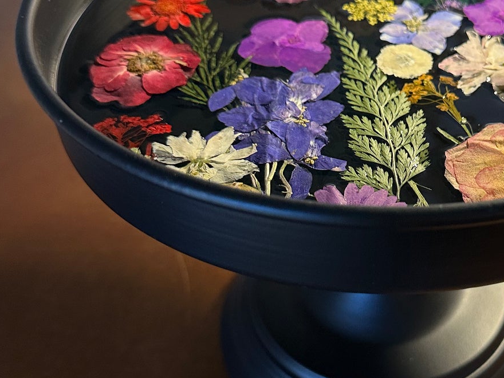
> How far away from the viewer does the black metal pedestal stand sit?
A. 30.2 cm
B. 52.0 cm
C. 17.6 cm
B
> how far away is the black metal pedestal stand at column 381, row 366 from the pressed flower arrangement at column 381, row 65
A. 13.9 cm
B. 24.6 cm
A
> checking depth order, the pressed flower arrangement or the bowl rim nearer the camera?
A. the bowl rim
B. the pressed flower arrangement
A
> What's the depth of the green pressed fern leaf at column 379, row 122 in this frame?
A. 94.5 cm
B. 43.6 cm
B
